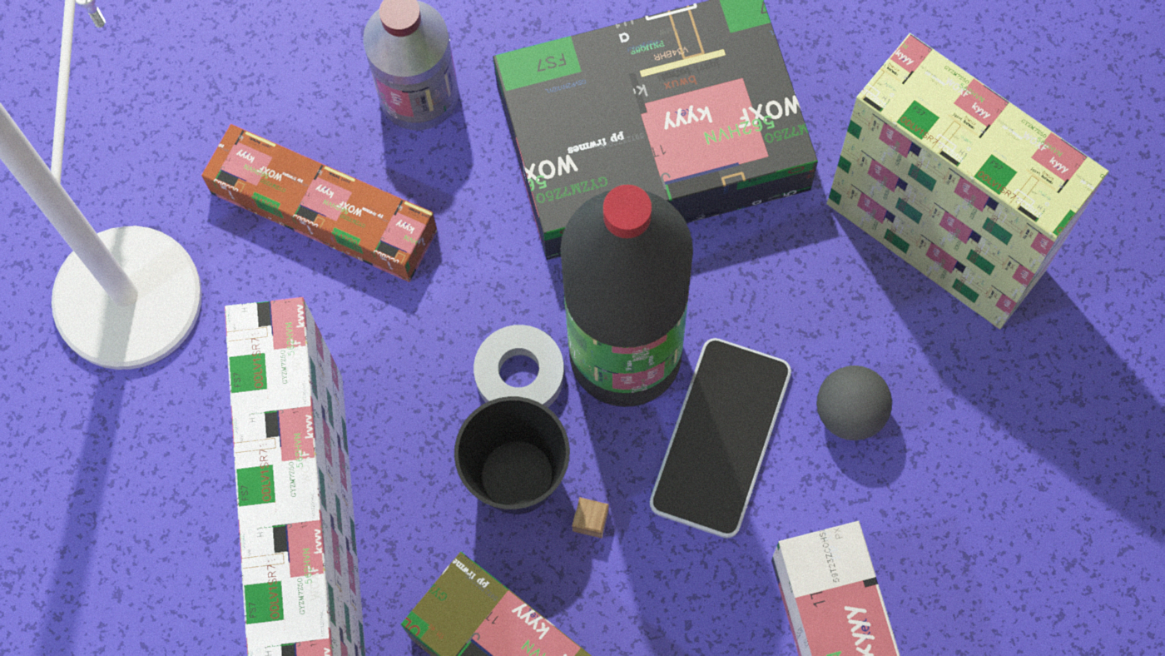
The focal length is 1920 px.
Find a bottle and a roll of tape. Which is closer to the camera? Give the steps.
Bottle: at (626, 294), depth ≈ 124.8 cm
Roll of tape: at (516, 345), depth ≈ 147.8 cm
Comparison: 124.8 < 147.8
Closer: bottle
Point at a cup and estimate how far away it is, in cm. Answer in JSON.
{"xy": [512, 454], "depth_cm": 146.7}
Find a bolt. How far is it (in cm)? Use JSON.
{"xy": [92, 12], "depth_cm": 137.8}
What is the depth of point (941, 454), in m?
1.47
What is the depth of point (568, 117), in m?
1.49
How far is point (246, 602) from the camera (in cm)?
124.3
